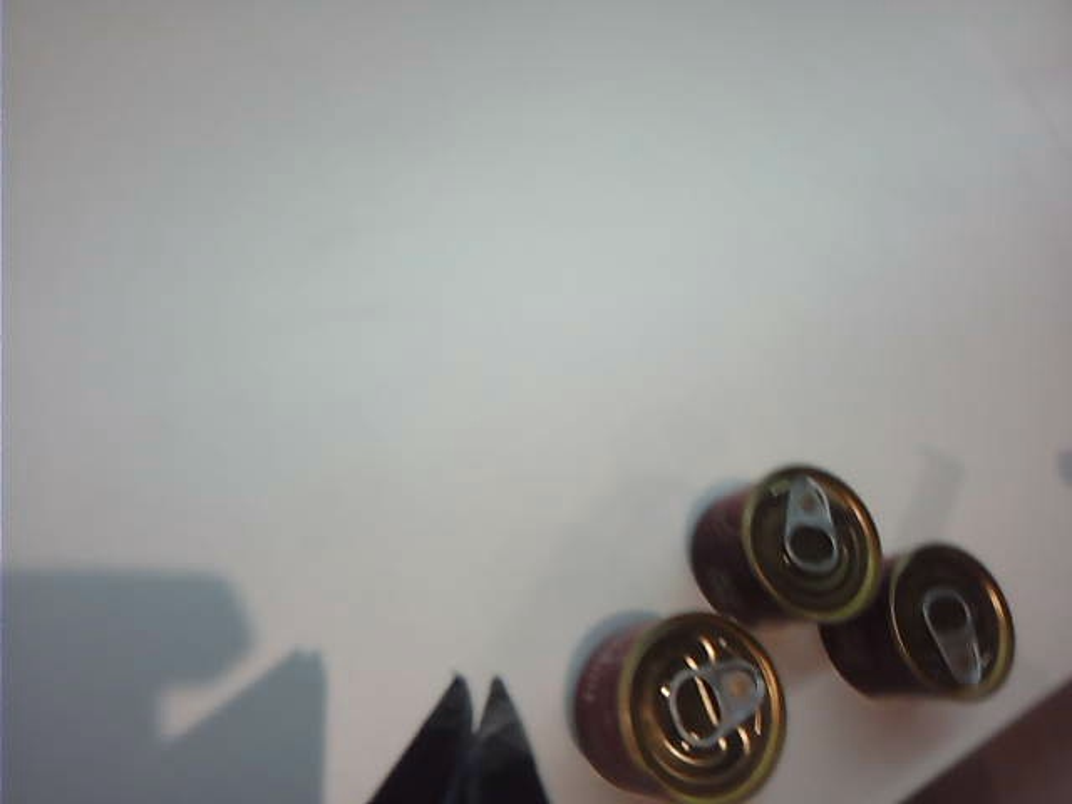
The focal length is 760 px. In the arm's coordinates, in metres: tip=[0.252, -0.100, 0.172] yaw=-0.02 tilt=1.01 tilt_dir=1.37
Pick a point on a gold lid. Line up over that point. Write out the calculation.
Gold lid: pixel (700, 704)
Where the gripper would land: (368, 756)
Offset right in the picture ≈ 0.090 m
Offset up in the picture ≈ 0.016 m
Picture right, in the arm's axes = (cos(yaw), sin(yaw)) = (cos(-0.02), sin(-0.02)) = (1.000, -0.020)
Picture up, in the arm's axes = (-sin(yaw), cos(yaw)) = (0.020, 1.000)
Move = offset right × picture right + offset up × picture up = 0.090 × (1.000, -0.020) + 0.016 × (0.020, 1.000) = (0.090, 0.014) m
New position = tip + move = (0.252, -0.100) + (0.090, 0.014) = (0.342, -0.086) m
Distance to move = √(0.090² + 0.014²) = 0.091 m
Lined up before moving (within 0.02 m)? 0.091 ≥ 0.02, so no
